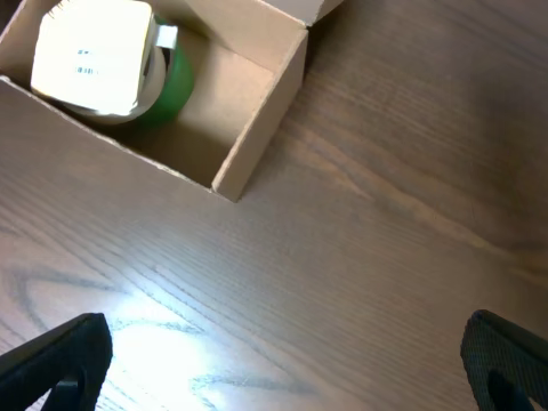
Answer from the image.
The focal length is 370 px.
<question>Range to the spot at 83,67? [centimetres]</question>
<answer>Around 25.7 cm.</answer>
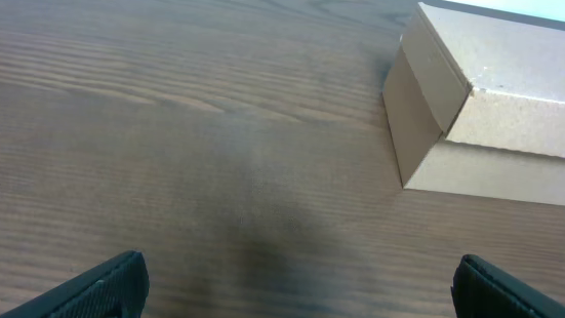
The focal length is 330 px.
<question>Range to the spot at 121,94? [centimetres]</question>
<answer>Around 31.0 cm.</answer>
